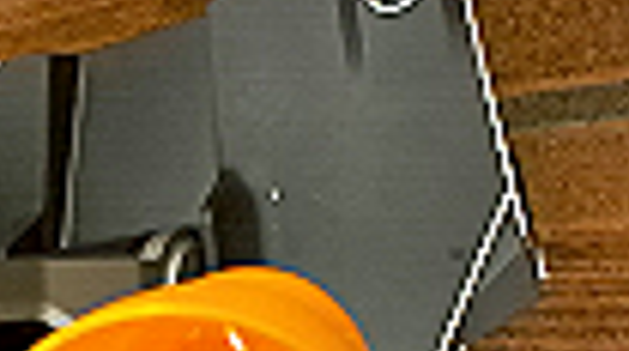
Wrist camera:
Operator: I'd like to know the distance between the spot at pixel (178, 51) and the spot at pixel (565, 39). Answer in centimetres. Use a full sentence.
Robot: The spot at pixel (565, 39) lies at a distance from the spot at pixel (178, 51) of about 44.0 cm.
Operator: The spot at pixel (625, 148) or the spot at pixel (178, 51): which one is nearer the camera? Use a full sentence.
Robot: Looking at the spot at pixel (625, 148) and the spot at pixel (178, 51), what sits nearer the lens is the spot at pixel (178, 51).
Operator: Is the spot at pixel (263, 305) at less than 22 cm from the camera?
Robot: yes
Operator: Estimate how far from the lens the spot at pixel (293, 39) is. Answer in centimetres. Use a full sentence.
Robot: The range from the camera to the spot at pixel (293, 39) is 47.7 cm.
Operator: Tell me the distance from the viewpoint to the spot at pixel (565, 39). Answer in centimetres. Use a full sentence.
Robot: From the viewpoint of this photo, the spot at pixel (565, 39) is 65.3 cm away.
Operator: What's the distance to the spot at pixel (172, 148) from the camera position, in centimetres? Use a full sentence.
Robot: The spot at pixel (172, 148) is at a depth of 51.1 cm.
